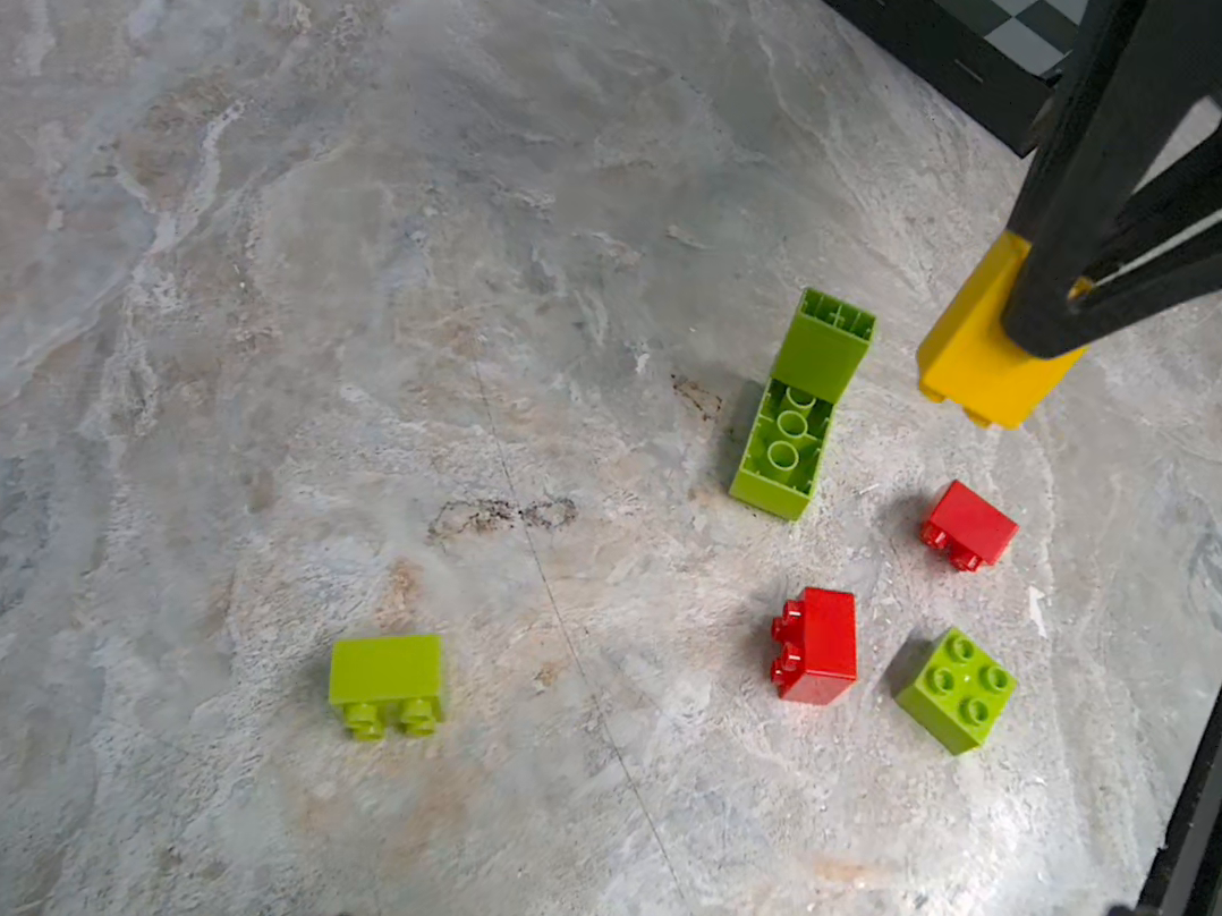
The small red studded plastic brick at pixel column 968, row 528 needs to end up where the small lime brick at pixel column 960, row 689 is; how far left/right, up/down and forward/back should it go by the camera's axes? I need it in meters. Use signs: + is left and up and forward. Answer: 0.011, -0.057, -0.024
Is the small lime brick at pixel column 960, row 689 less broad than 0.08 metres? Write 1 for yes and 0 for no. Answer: 1
